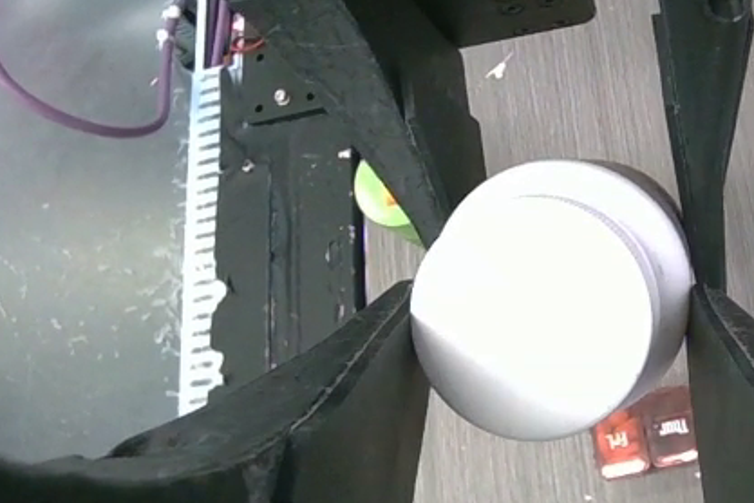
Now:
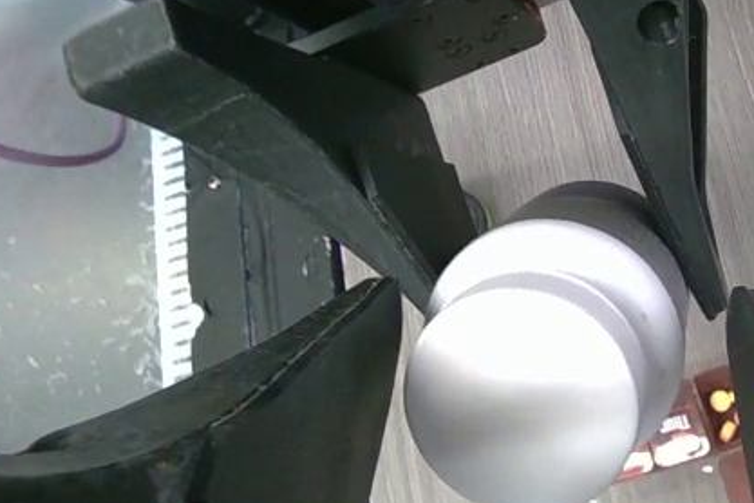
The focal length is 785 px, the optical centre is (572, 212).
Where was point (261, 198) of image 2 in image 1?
[291, 184]
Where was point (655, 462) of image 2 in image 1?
[651, 462]
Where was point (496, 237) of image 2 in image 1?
moved
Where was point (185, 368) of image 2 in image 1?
[203, 340]
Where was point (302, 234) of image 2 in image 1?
[329, 220]
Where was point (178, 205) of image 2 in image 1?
[210, 185]
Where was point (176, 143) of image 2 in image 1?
[214, 125]
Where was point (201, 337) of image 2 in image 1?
[222, 312]
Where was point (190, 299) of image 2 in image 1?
[214, 275]
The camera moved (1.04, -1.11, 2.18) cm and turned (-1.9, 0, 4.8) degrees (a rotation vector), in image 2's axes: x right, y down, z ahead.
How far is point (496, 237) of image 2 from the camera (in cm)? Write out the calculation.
In image 1: it moved, so can't triangulate
Depth ≈ 14.5 cm
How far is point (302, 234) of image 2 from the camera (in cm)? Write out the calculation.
In image 1: (329, 220)
Lens distortion: small
Corrected for the turn = (329, 220) rotated by (1.9, 0, -4.8) degrees = (329, 214)
Parallax in x = 329 - 302 = 27 px
Pixels from centre = 329 - 572 = -243 px
Depth = (focal length × move right - pixels from centre × move ahead) / parallax = (785 × 1.04 - (-243) × 2.18) / 27 = (816.4 - (-529.74)) / 27 = 1346.14 / 27 = 49.9 cm
